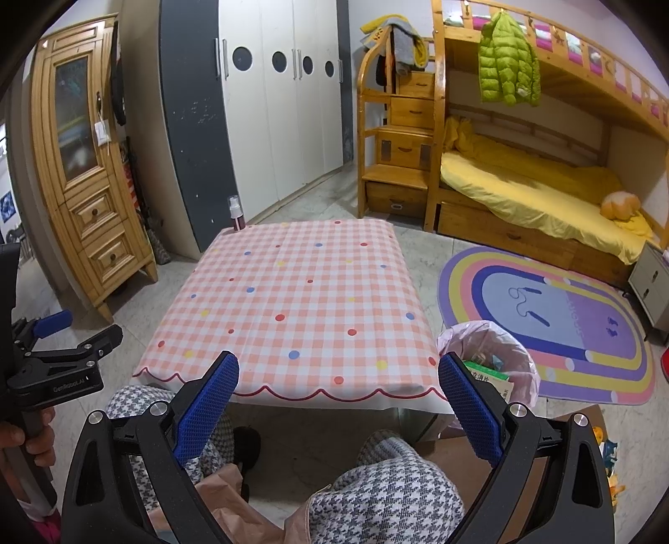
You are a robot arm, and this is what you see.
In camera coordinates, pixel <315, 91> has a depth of 1.70 meters.
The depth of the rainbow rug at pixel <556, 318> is 0.86 meters.
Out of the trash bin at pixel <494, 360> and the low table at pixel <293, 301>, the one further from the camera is the trash bin.
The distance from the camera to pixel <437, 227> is 1.42 meters.
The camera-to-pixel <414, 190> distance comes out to 1.43 meters.
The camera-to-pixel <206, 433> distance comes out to 0.08 meters.
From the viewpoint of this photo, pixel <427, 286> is 1.08 meters away.
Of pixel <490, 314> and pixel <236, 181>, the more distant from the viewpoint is pixel <236, 181>.
